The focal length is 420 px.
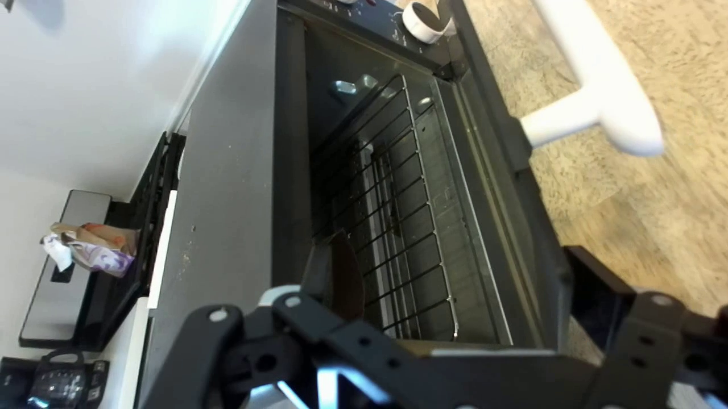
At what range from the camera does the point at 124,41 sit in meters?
1.524

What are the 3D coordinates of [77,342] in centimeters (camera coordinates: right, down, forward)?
(-120.6, 56.4, 174.2)

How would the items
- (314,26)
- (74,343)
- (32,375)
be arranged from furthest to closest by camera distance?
(74,343), (32,375), (314,26)

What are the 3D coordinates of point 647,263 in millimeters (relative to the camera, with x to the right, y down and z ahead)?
(171, 34, 254)

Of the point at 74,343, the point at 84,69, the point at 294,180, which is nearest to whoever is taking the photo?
the point at 294,180

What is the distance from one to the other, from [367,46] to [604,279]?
28.8cm

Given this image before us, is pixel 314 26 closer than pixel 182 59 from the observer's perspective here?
Yes

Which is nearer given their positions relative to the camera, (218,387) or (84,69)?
(218,387)

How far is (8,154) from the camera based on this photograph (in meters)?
1.778

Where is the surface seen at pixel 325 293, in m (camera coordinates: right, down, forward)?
(-0.013, 0.027, 0.130)

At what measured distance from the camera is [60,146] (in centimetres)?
179.9

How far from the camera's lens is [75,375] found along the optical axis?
149.0cm

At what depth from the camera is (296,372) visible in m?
0.116

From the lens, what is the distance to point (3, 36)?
1.418 meters

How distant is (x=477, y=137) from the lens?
35.9cm

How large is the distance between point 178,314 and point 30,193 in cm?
215.2

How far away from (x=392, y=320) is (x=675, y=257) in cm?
17.7

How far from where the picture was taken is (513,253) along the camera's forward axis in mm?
300

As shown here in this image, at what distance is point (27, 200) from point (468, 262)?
2245mm

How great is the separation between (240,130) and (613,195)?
0.257 m

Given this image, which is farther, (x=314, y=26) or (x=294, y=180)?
(x=314, y=26)

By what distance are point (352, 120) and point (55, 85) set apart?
66.90 inches

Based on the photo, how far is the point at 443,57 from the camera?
396mm
